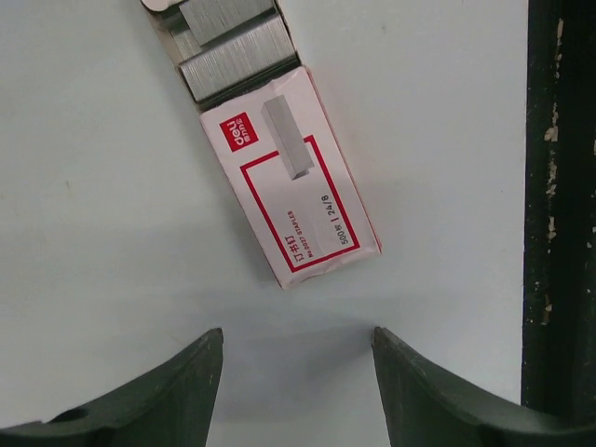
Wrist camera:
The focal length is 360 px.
Out of the spot at (413,198) and the spot at (363,407), which one is the farther away?
The spot at (363,407).
Tell me the distance between the camera and the spot at (512,134).
5.1 inches.
What depth does the camera see the spot at (157,373) at?
3.6 inches.
From the spot at (512,134), how far is the spot at (419,167)?
1.3 inches.
The spot at (419,167) further away than the spot at (388,303)?
No.
What's the depth of the spot at (294,276) in this frame?
5.8 inches.
Between the spot at (363,407) and the spot at (294,276), how far is it?
3.6 inches.
